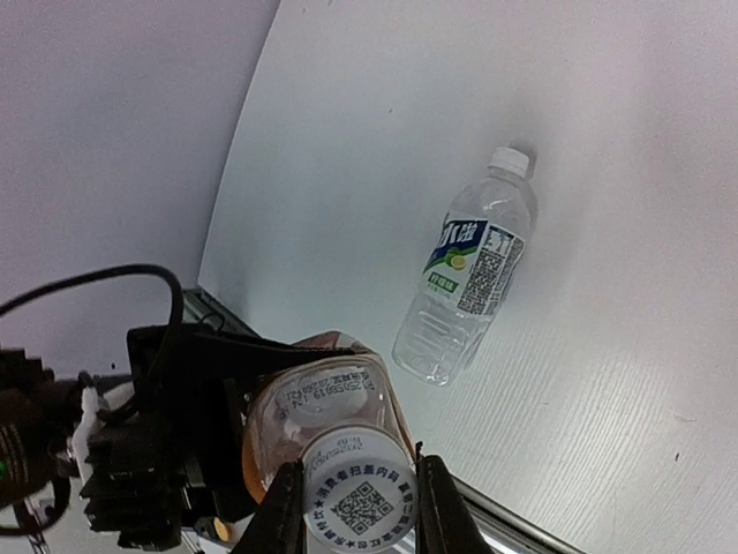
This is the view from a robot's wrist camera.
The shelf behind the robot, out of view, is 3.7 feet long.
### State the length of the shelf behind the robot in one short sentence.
The shelf is 3.7 feet long.

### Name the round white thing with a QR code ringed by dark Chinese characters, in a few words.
a white bottle cap

### For this image, determine the depth of the white cap located at <361, 491>. Use inches.
3.4

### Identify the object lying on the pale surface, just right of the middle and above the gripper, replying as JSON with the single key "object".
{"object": "clear plastic bottle"}

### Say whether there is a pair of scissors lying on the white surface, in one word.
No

